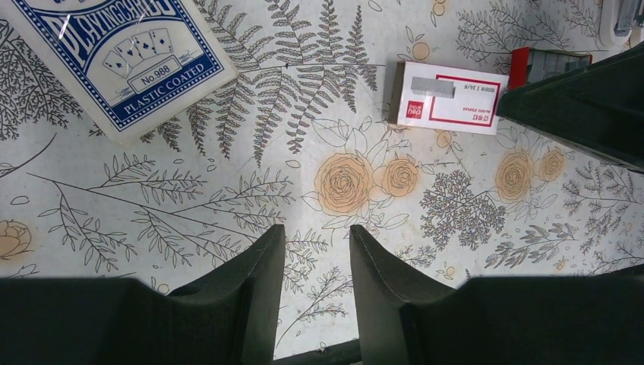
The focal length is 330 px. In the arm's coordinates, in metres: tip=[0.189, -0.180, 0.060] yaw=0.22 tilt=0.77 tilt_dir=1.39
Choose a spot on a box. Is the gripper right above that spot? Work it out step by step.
Box: pixel (446, 98)
Going straight down, the gripper lands at: (289, 202)
Offset right in the image ≈ 0.096 m
Offset up in the image ≈ 0.064 m
Image right, in the arm's axes = (cos(yaw), sin(yaw)) = (cos(0.22), sin(0.22)) = (0.976, 0.218)
Image up, in the arm's axes = (-sin(yaw), cos(yaw)) = (-0.218, 0.976)
Move = offset right × image right + offset up × image up = 0.096 × (0.976, 0.218) + 0.064 × (-0.218, 0.976) = (0.080, 0.083) m
New position = tip + move = (0.189, -0.180) + (0.080, 0.083) = (0.269, -0.097) m
Length of the move = √(0.080² + 0.083²) = 0.115 m
Lined up (within 0.02 m)? 0.115 ≥ 0.02, so no
